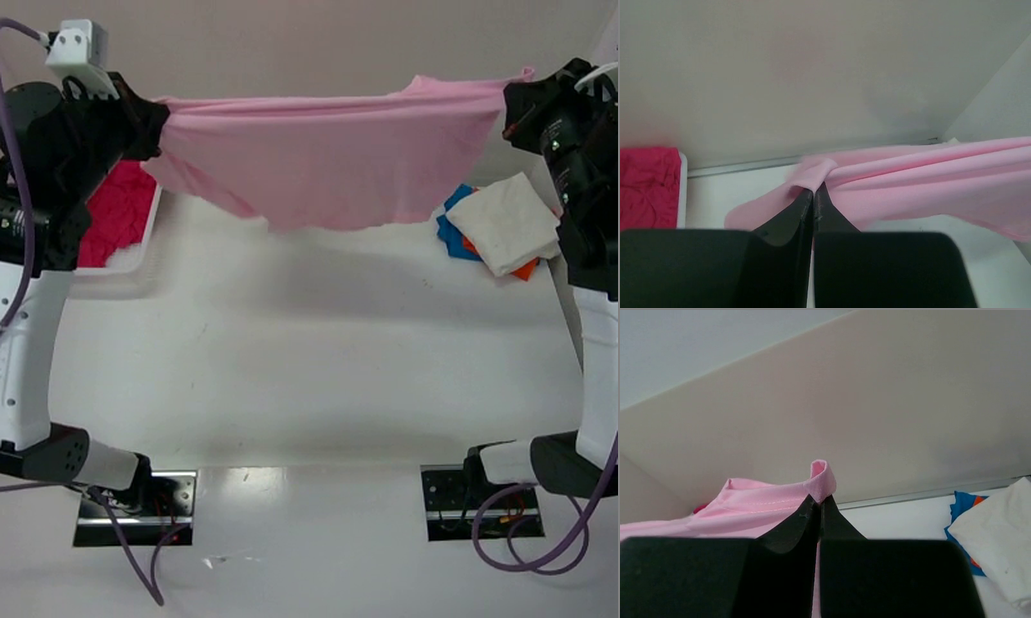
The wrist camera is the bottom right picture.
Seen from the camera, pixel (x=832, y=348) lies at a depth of 49.8 centimetres.
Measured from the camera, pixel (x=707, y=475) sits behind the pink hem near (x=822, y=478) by 70.4 centimetres.
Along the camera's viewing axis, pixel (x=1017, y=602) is 46.5 centimetres out.
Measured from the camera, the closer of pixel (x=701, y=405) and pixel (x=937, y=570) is pixel (x=937, y=570).
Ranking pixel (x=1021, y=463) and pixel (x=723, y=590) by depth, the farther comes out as pixel (x=1021, y=463).
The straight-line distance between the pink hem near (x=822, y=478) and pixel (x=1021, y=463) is 74.2 centimetres.
